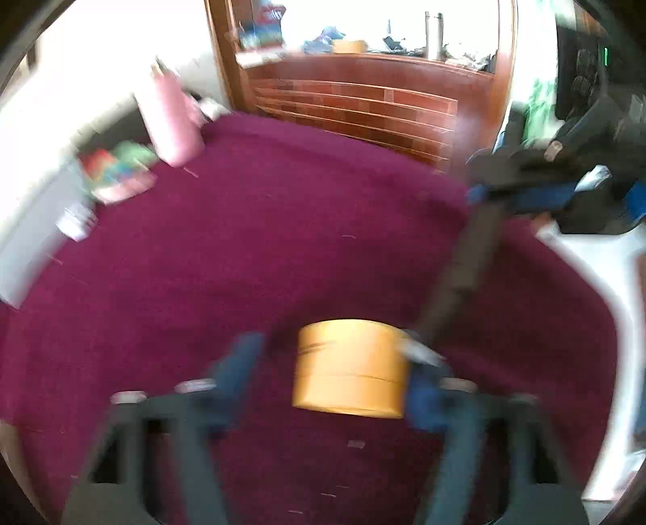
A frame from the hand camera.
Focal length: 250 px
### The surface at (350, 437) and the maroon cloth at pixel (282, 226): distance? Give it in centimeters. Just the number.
14.3

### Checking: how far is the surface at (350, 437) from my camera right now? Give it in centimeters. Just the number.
9.5

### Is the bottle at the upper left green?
No, it's pink.

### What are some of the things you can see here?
Maroon cloth, roll of tape, pink bottle, robot grippers, wooden panel

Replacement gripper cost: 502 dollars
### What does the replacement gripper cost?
502 dollars

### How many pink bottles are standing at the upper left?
One

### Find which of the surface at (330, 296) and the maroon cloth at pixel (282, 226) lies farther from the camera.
maroon cloth at pixel (282, 226)

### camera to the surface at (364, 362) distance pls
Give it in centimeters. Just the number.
7.9

